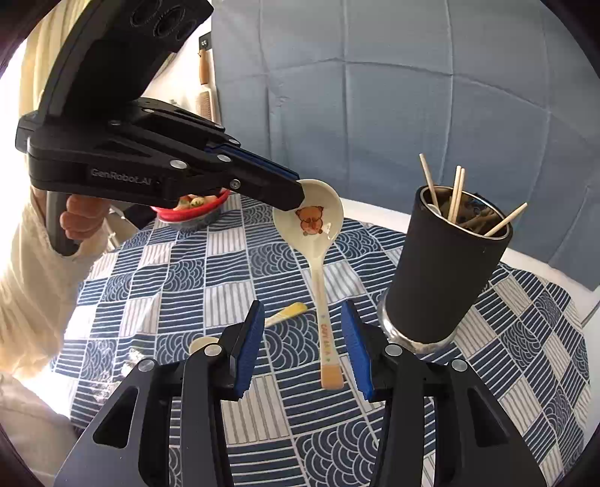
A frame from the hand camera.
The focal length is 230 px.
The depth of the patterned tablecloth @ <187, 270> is 35.4 centimeters.
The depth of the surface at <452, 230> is 14.9 centimeters.
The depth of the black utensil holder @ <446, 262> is 16.4 centimeters.
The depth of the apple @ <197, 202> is 39.9 centimeters.
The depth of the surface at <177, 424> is 16.3 centimeters.
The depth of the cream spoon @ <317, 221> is 14.3 centimeters.
